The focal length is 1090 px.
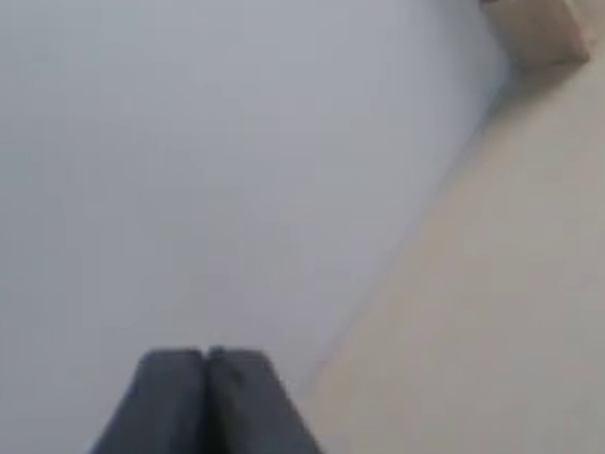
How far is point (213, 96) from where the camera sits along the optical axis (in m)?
0.807

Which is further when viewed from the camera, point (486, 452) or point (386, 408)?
point (386, 408)

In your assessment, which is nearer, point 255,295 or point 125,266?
point 125,266

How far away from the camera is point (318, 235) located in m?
0.901

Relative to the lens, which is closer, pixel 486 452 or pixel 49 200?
pixel 49 200

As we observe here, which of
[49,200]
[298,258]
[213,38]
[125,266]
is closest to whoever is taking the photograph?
[49,200]

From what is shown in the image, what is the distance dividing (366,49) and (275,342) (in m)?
0.264

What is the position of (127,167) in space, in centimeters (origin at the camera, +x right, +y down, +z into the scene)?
(-12.2, -4.1, 75.0)

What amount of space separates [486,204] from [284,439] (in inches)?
35.02

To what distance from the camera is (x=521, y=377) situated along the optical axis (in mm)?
790

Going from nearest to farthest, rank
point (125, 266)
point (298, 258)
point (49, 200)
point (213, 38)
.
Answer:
1. point (49, 200)
2. point (125, 266)
3. point (213, 38)
4. point (298, 258)

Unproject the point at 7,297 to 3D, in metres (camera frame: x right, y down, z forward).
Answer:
(-0.186, 0.045, 0.683)

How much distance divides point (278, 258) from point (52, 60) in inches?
10.21

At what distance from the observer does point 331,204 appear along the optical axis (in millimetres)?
912

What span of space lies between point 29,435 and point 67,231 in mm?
132

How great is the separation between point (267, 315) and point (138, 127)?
0.194 m

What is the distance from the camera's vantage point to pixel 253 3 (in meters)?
0.833

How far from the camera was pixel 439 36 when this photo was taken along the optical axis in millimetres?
1015

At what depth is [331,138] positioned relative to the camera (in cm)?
90.8

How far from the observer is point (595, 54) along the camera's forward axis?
1070 millimetres

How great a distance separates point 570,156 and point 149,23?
403 mm

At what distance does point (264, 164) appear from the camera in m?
0.852

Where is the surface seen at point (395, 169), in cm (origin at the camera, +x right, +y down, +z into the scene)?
(8.2, -5.1, 97.4)
